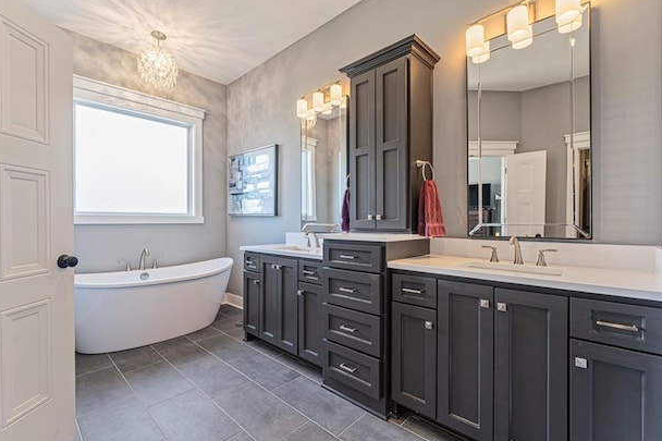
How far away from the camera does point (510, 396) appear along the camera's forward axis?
4.62 ft

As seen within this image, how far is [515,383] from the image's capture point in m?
1.40

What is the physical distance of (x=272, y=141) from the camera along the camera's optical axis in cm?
369

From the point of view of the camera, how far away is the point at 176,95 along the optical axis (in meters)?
3.95

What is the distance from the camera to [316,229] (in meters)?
3.11

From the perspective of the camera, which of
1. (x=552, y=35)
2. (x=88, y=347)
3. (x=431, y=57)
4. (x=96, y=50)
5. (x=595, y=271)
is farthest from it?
(x=96, y=50)

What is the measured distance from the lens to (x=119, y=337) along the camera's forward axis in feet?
9.10

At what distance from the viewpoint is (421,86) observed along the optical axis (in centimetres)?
216

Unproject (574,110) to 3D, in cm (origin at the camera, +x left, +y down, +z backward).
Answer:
(-136, -61, -174)

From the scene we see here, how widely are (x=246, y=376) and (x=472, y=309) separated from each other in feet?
5.57

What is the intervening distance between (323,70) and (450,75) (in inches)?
53.4

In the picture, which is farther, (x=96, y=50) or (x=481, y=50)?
(x=96, y=50)

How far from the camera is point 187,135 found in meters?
4.14

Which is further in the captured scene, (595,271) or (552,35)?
(552,35)

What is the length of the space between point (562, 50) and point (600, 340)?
156 cm

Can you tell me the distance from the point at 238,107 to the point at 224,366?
3.20 m

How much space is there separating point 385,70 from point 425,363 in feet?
6.16

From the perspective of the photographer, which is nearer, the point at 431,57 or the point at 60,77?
the point at 60,77

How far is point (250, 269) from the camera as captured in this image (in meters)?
2.96

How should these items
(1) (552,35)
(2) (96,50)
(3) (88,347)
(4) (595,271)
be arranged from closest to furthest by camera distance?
(4) (595,271)
(1) (552,35)
(3) (88,347)
(2) (96,50)

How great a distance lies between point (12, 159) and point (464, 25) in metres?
2.63

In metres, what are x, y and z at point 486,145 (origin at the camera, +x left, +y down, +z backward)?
(-1.02, -0.49, -2.06)

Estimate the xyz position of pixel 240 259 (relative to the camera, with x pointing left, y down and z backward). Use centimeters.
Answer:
(122, 53, -423)
